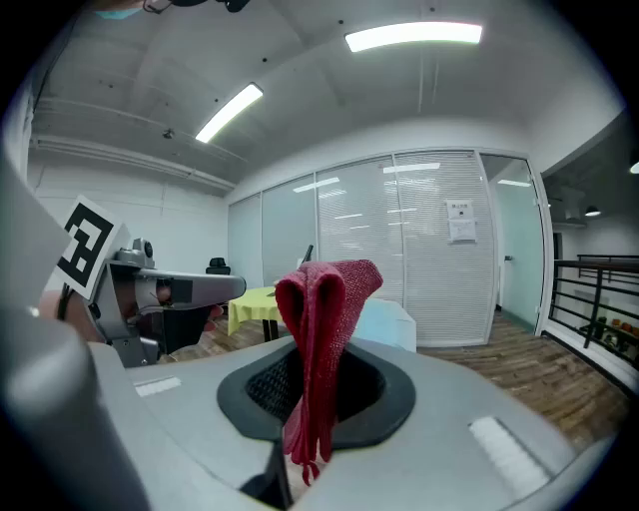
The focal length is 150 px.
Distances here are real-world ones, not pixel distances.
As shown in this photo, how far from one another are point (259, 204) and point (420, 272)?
2.885 meters

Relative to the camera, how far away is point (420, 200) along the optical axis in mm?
1573

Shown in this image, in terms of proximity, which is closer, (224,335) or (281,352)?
(281,352)

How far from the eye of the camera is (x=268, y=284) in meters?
2.611

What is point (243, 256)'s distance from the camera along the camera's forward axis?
9.636 feet

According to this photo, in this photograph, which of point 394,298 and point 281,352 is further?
point 394,298

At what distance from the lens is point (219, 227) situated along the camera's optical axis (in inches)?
122.47

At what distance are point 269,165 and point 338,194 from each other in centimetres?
165.0

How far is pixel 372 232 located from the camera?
1848 mm

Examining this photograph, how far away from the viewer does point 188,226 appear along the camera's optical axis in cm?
255.1

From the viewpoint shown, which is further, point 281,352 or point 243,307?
point 243,307

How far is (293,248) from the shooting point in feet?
7.769

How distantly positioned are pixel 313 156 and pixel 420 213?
182.3cm

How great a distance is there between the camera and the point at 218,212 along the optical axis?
10.216 ft

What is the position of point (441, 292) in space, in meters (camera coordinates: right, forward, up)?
(1.447, 1.483, -0.431)

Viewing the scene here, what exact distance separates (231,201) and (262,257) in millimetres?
1746

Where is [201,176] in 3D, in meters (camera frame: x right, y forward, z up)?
(-2.458, 2.433, 1.672)

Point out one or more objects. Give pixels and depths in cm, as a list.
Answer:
- cloth (322, 328): 8.2 cm
